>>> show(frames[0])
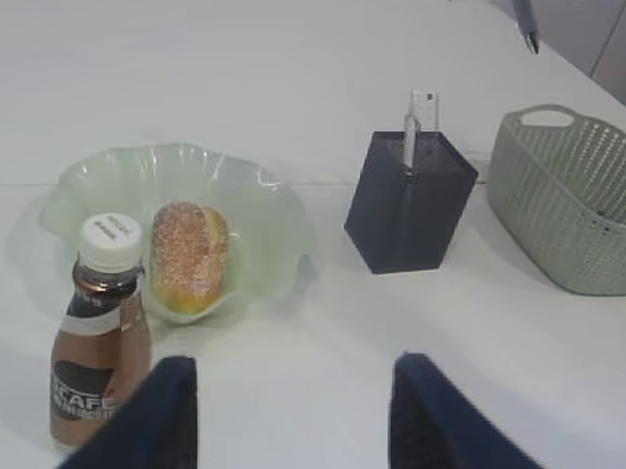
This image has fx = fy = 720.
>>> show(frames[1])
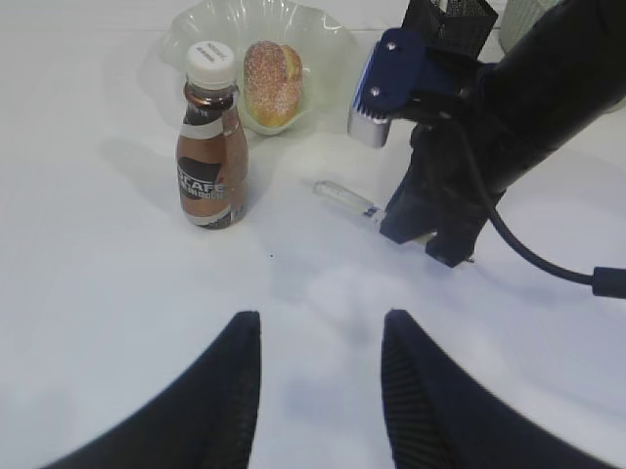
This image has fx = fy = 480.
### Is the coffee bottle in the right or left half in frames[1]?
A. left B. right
A. left

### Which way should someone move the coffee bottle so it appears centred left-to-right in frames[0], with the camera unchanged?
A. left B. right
B. right

